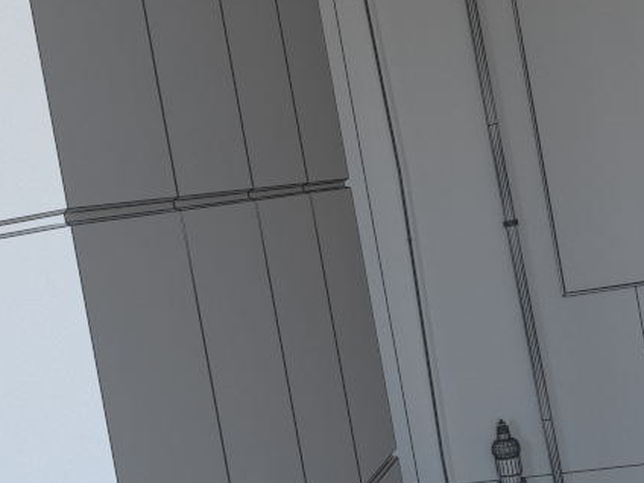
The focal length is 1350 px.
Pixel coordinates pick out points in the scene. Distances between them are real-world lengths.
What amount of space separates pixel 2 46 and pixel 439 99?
3.62 meters

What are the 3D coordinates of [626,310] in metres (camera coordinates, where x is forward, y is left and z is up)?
(5.43, -1.20, -0.27)

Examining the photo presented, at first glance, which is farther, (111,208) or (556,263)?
(556,263)

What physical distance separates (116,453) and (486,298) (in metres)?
3.61

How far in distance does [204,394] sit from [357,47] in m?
3.31

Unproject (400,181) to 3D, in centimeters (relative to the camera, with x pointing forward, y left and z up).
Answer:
(554, -32, 24)

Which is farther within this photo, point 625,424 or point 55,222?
point 625,424

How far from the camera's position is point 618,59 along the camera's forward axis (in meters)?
5.36

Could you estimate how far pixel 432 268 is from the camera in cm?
560

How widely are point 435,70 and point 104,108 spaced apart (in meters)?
3.41

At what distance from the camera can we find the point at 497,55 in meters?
5.48

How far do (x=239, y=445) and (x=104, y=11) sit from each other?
0.89 m

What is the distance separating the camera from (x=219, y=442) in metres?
2.55

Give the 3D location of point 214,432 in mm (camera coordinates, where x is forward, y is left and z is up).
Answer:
(2531, 203, -360)

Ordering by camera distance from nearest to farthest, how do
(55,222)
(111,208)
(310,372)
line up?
(55,222) < (111,208) < (310,372)

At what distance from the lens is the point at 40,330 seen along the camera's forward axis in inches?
81.9

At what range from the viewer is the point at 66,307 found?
6.78 feet

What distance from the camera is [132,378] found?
2.19 meters

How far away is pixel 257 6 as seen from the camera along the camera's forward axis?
10.9ft

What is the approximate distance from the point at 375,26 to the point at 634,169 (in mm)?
1185

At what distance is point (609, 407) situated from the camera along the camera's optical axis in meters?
5.47

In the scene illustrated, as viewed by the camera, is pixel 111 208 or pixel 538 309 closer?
pixel 111 208

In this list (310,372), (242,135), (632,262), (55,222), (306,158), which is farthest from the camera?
(632,262)
